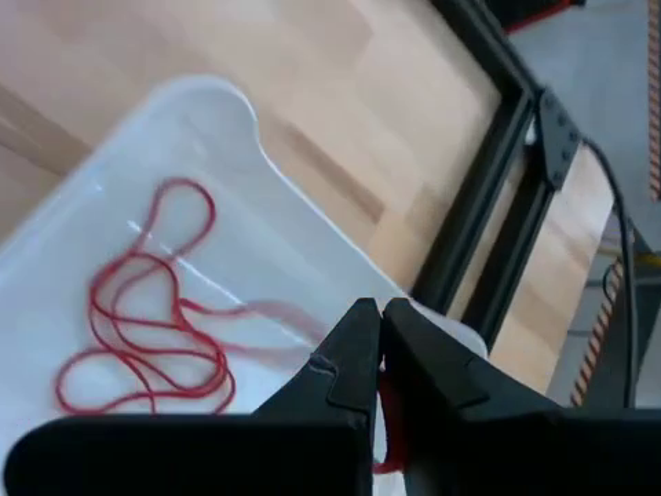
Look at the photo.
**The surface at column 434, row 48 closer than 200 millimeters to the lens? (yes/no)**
no

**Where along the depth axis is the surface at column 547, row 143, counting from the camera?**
Roughly 340 millimeters from the viewpoint.

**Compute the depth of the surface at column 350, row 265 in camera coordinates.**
218 millimeters from the camera.

